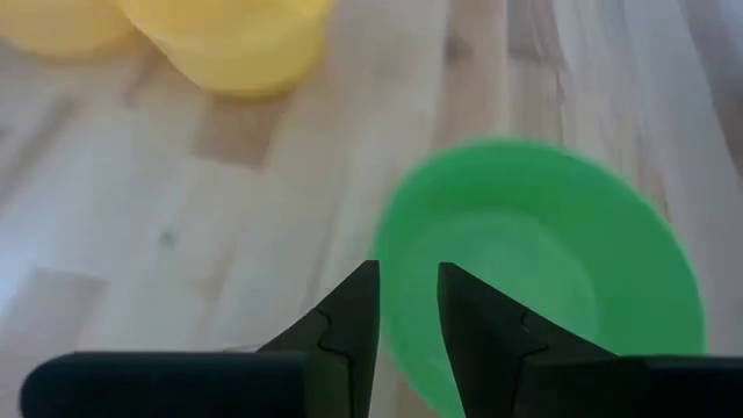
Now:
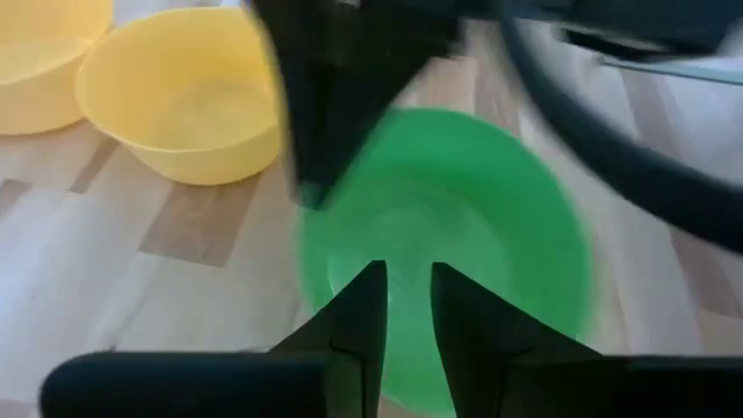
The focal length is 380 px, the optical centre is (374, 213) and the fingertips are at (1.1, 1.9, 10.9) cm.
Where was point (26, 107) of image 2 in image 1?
[72, 21]
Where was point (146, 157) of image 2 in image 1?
[182, 64]
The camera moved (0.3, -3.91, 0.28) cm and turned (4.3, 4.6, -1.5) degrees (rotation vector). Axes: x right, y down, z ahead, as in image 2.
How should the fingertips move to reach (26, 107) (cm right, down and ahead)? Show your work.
Match in image 1: (72, 21)
Lens distortion: small
Corrected for the turn = (72, 21) rotated by (-4.3, -4.6, 1.5) degrees = (36, 35)
Shift in y = 35 - 107 = -72 px
Pixels from centre = 35 - 213 = -178 px
Depth = (focal length · move down - pixels from centre · move ahead) / shift = (380 · (-3.91) - (-178) · 0.28) / (-72) = (-1485.8 - (-49.84)) / (-72) = -1435.96 / (-72) = 19.9 cm
Right of the camera ≈ -18.5 cm
Down from the camera ≈ -5.7 cm
Offset = (right, down, depth) - fingertips = (-18.5, -5.7, 19.9) - (1.1, 1.9, 10.9) = (-19.6, -7.6, 9.0) cm
Between the fingers? no
